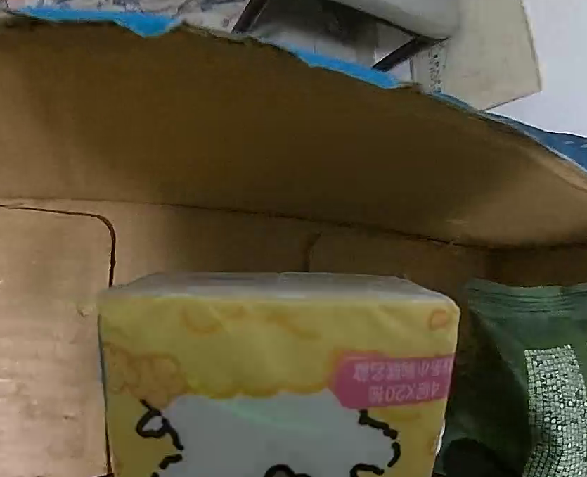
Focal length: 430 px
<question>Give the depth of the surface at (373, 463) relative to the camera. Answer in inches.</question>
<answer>2.8 inches.</answer>
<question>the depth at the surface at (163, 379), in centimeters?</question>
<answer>6.7 centimeters.</answer>
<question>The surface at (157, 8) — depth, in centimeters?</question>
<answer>68.3 centimeters.</answer>
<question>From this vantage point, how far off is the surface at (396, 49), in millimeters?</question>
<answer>887 millimeters.</answer>
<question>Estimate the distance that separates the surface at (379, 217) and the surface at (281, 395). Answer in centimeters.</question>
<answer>12.0 centimeters.</answer>
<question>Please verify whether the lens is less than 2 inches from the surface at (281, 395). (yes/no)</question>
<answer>No.</answer>
